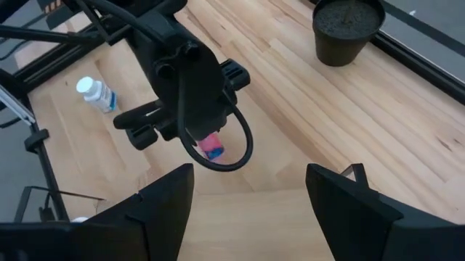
[request] Before the grasp: does the bottle located at (99, 95) fit within a 100 mm grip aperture?
[reply] Yes
[request] How far from the camera would you say the bottle located at (99, 95) is? Roughly is fine.
[reply] 507 mm
[request] The white cap — depth? Roughly is fine.
[reply] 490 mm
